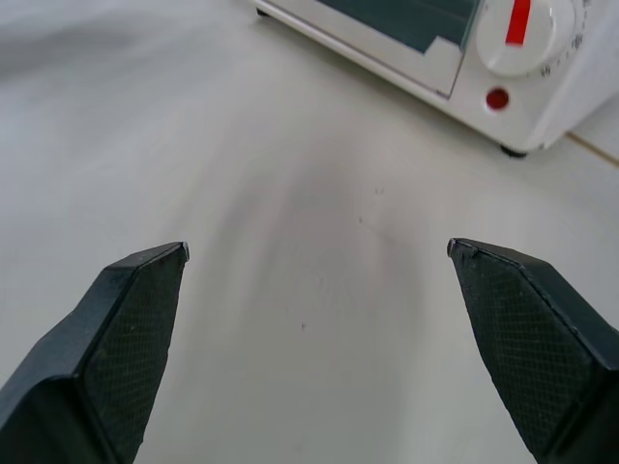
<question>depth from camera for the point at (401, 43)
Round it. Reply in plain English.</question>
<answer>I'd say 9 in.</answer>
<question>How far from the camera would you say the point at (369, 55) is? Round it. Reply in plain English.</question>
<answer>Its depth is about 10 in.</answer>
<question>camera to the point at (486, 336) distance pls
Round it. Reply in plain English.</question>
<answer>About 3 in.</answer>
<question>Depth of the point at (465, 289) from the viewer? Round it. Reply in plain English.</question>
<answer>Around 4 in.</answer>
<question>The point at (280, 251) and the point at (375, 175): which is further from the camera? Reply in plain English.</question>
<answer>The point at (375, 175), by depth.</answer>
<question>Please estimate how far the point at (401, 43) lies from the point at (369, 55). Round it. Reply in plain English.</question>
<answer>~1 in</answer>
<question>What's the distance to the point at (397, 246) from the camera position? Round it. Reply in plain English.</question>
<answer>Maybe 7 in.</answer>
